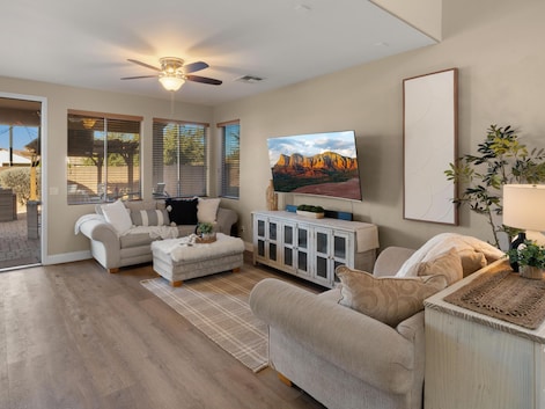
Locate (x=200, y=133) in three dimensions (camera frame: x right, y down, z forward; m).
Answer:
(-1.45, -1.41, 6.71)

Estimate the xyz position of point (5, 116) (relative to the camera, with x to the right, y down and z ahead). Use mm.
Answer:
(-6018, -1980, 7117)

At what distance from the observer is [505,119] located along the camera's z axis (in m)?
3.17

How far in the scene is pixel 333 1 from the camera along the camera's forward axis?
2686mm

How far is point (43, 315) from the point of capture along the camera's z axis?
3.18 m

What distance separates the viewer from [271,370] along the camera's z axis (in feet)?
8.20

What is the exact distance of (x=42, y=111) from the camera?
4.76 m

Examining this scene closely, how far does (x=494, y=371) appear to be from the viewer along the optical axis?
5.11ft

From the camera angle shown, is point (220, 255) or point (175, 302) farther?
point (220, 255)

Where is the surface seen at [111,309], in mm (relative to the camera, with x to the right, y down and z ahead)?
(-1671, 1091, 3380)

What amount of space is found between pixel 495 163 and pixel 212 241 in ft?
10.4

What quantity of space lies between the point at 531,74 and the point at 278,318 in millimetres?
2880

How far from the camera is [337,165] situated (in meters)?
4.21

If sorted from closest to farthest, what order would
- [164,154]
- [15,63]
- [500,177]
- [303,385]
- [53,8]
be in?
[303,385] → [53,8] → [500,177] → [15,63] → [164,154]

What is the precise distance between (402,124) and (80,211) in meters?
4.81

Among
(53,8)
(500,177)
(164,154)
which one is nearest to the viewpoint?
(53,8)

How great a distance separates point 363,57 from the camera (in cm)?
396

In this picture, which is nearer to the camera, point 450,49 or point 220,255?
point 450,49

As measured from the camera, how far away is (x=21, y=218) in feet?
28.0

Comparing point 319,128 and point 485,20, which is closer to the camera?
point 485,20

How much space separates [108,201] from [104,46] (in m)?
2.89

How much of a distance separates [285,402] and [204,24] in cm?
306

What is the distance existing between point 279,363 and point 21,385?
1751mm
